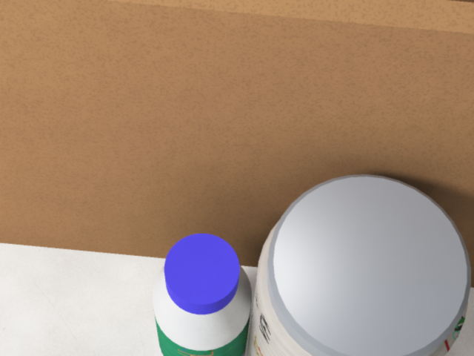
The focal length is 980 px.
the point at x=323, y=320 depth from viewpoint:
35.7 cm
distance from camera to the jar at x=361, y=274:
36.5 cm
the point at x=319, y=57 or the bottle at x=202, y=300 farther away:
the bottle at x=202, y=300
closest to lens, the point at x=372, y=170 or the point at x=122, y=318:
the point at x=372, y=170
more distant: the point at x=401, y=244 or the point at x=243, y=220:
the point at x=243, y=220
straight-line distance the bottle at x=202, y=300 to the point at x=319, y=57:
11.4 cm
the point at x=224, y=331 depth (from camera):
40.8 cm
